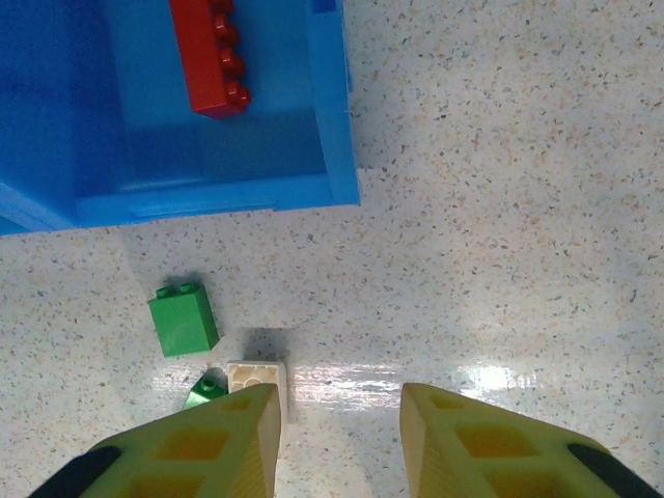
depth at the cream brick @ (255, 376): 0.243 m
the small green brick @ (184, 320) camera range: 0.248 m
spatial distance the cream brick @ (255, 376) to the small green brick @ (184, 320): 0.056 m
sensor-to-surface at (414, 28) distance: 0.219 m
measured distance the surface at (203, 70) to the surface at (562, 409): 0.284 m
